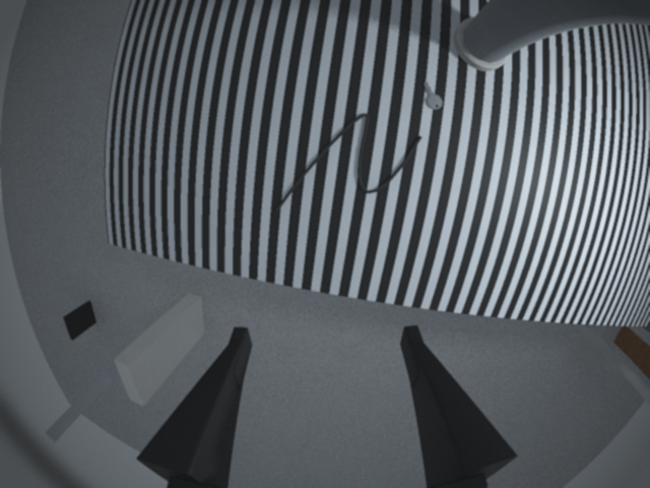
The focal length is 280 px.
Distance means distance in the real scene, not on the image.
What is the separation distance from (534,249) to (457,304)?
173 millimetres

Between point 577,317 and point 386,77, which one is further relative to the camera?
point 577,317

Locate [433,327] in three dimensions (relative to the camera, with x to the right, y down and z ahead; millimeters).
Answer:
(633, 491, 1503)

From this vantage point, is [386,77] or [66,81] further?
[66,81]

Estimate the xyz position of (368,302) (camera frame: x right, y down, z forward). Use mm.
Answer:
(238, 322, 1504)

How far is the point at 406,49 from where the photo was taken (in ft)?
1.097

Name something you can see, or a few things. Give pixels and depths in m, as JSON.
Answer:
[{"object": "key", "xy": [433, 99], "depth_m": 0.350}]

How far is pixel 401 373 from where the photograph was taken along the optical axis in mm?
1629

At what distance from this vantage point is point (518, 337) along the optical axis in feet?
4.768

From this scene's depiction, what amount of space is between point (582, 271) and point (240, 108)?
0.702 metres

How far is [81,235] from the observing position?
1.686 m

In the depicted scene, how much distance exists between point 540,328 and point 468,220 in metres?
1.697

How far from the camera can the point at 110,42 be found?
1198mm

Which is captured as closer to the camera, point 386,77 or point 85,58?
point 386,77

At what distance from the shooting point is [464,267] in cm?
42.1

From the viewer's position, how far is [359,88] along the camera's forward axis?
0.364 m

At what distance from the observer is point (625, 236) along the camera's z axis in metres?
0.348

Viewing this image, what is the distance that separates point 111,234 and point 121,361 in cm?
85.7
